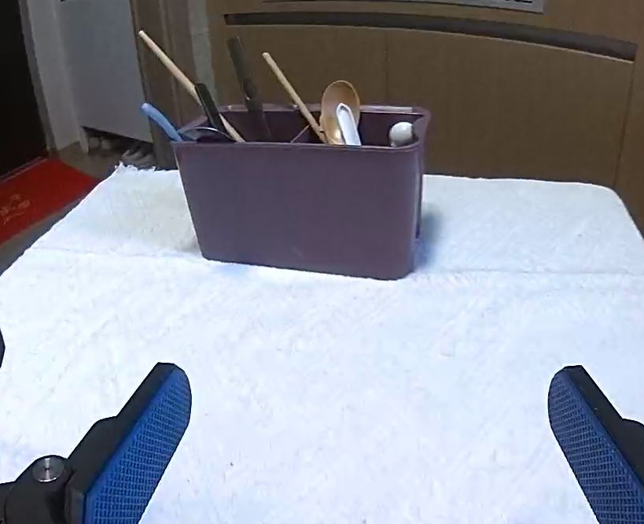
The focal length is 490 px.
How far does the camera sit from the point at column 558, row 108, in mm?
689 millimetres
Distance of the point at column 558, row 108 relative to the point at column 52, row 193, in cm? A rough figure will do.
190 centimetres
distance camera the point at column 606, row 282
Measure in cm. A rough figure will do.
33 centimetres
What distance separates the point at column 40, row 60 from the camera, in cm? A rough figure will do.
190 centimetres
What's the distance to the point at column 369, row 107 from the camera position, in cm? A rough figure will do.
37 centimetres
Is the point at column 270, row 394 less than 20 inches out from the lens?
Yes
